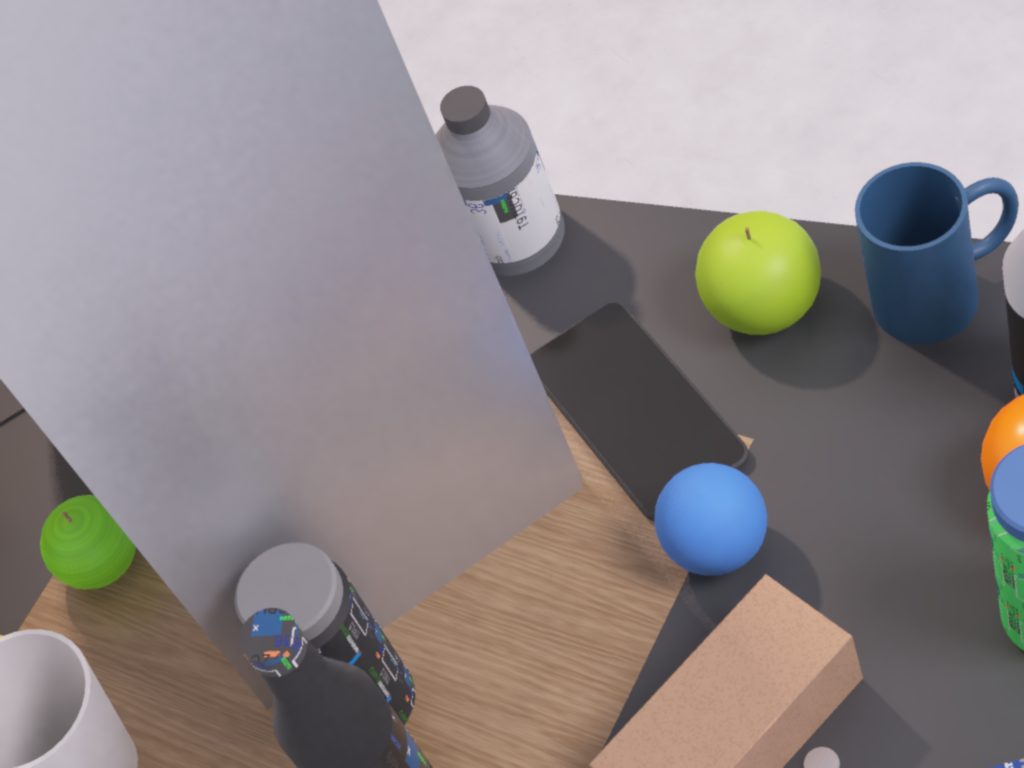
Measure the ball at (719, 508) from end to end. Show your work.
True span ≈ 6.5 cm
Opposite edges: (670, 558), (749, 480)
Apparent span = √((749 - 670)² + (558 - 480)²) = 111 px
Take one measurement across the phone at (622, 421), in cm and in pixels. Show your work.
True span ≈ 7.8 cm
Opposite edges: (590, 448), (683, 373)
Apparent span = √((683 - 590)² + (448 - 373)²) = 119 px
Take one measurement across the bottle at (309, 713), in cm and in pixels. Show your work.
True span ≈ 5.8 cm
Opposite edges: (276, 737), (367, 674)
Apparent span = √((367 - 276)² + (737 - 674)²) = 111 px
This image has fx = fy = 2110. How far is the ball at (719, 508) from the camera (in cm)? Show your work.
Depth = focal length × true span / apparent span = 2110 × 6.5 / 111 = 123.6 cm
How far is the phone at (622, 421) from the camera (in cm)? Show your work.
Depth = focal length × true span / apparent span = 2110 × 7.8 / 119 = 138.3 cm
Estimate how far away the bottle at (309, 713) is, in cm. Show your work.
Depth = focal length × true span / apparent span = 2110 × 5.8 / 111 = 110.3 cm
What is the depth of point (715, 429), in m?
1.31
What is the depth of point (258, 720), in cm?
129.1
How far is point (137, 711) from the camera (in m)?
1.32
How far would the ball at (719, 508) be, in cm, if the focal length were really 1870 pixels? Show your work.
Depth = focal length × true span / apparent span = 1870 × 6.5 / 111 = 109.5 cm
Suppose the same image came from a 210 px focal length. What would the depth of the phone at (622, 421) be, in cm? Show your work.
Depth = focal length × true span / apparent span = 210 × 7.8 / 119 = 13.8 cm
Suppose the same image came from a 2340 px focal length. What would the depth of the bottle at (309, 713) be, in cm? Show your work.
Depth = focal length × true span / apparent span = 2340 × 5.8 / 111 = 122.3 cm
